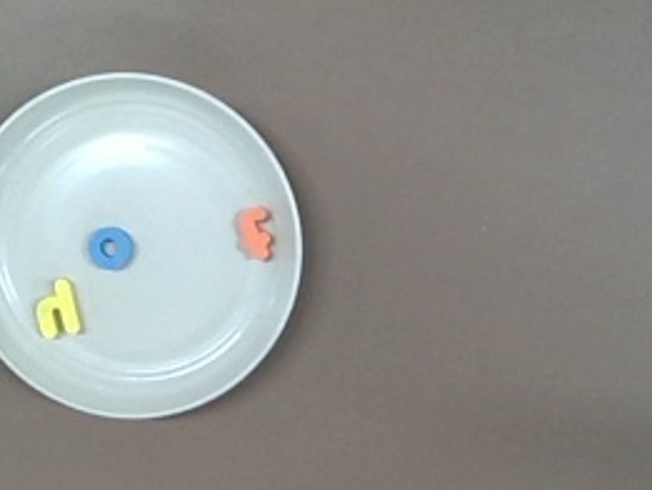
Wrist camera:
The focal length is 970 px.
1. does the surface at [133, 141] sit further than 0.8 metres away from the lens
No.
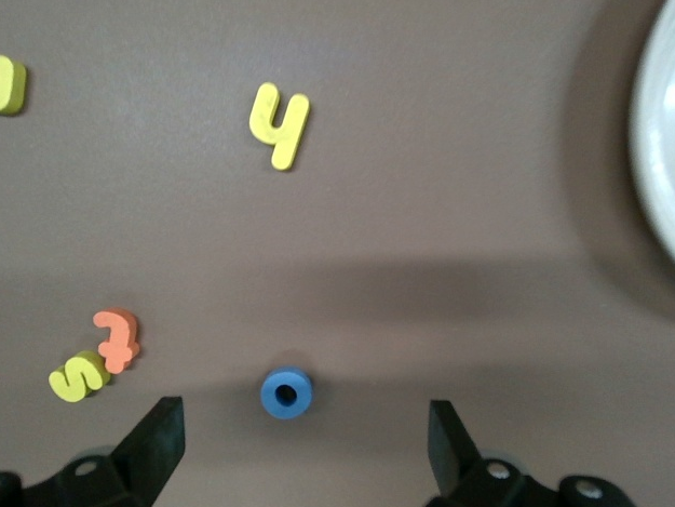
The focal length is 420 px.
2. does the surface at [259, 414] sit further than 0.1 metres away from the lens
Yes.
